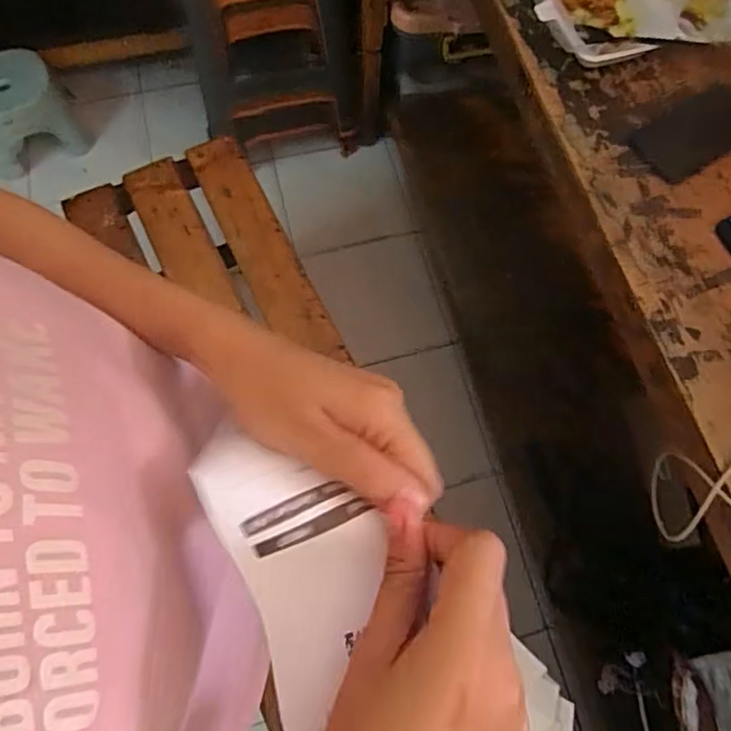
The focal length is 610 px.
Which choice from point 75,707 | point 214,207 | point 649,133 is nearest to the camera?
point 75,707

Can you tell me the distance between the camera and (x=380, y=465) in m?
0.255

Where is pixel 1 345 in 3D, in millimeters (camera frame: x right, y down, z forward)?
(-120, -8, 208)

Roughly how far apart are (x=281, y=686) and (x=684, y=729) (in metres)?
0.845

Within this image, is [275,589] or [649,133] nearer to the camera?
[275,589]

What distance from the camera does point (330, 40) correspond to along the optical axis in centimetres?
125.9

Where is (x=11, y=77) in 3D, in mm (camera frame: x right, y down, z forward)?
(-824, -677, 1396)

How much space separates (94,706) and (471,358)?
1245 millimetres

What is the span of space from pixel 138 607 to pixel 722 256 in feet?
1.957

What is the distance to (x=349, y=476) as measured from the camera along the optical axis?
0.255 meters

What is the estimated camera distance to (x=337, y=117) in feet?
4.597

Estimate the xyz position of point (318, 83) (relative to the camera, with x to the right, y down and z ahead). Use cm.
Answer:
(-10.7, -65.2, 134.8)

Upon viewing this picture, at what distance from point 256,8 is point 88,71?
0.766 metres

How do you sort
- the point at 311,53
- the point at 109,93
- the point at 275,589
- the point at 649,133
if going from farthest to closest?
the point at 109,93 → the point at 311,53 → the point at 649,133 → the point at 275,589

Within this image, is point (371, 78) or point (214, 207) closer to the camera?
point (214, 207)

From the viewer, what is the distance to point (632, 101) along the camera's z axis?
65.2 centimetres

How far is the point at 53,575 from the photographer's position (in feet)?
0.671

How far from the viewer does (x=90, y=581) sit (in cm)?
21.5

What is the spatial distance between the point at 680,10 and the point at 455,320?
0.840 meters

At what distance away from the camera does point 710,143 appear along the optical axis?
24.83 inches

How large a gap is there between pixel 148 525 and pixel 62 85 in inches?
70.07

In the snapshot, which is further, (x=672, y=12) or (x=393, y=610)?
(x=672, y=12)

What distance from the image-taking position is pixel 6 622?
192mm
